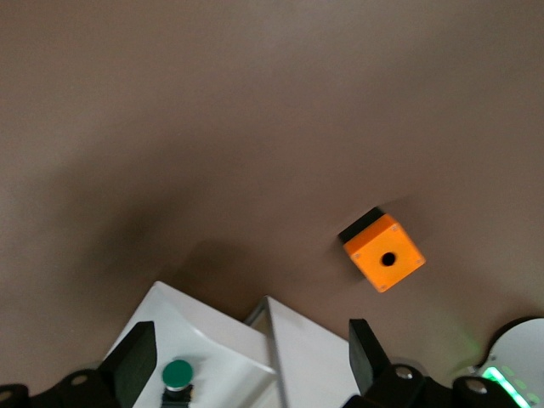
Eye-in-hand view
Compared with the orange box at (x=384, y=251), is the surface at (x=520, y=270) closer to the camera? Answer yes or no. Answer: No
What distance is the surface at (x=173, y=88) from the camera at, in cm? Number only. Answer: 38.9
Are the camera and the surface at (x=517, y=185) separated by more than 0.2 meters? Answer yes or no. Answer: Yes
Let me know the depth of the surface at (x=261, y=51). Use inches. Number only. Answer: 15.1
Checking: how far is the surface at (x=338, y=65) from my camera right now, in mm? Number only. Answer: 397
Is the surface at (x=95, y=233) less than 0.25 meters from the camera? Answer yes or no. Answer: No
